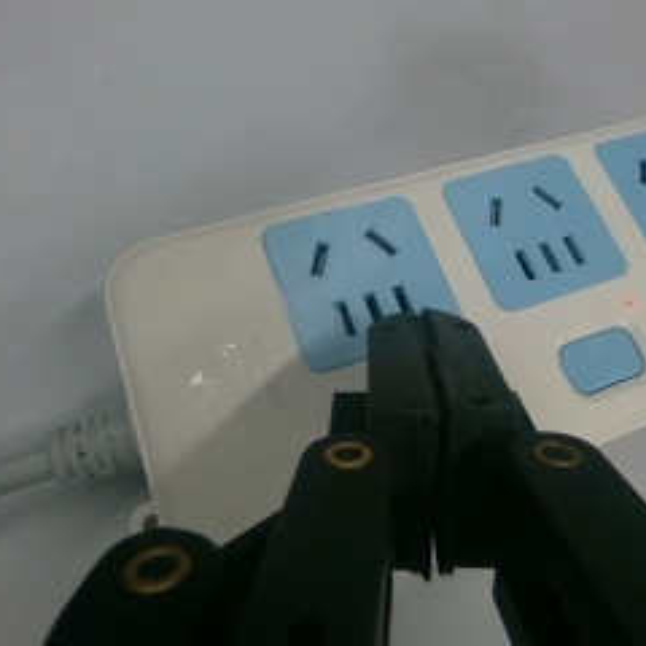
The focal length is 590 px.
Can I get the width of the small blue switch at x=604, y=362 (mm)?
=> 12 mm
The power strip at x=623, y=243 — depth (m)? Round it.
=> 0.13 m
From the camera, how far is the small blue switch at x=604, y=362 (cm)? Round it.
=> 12 cm
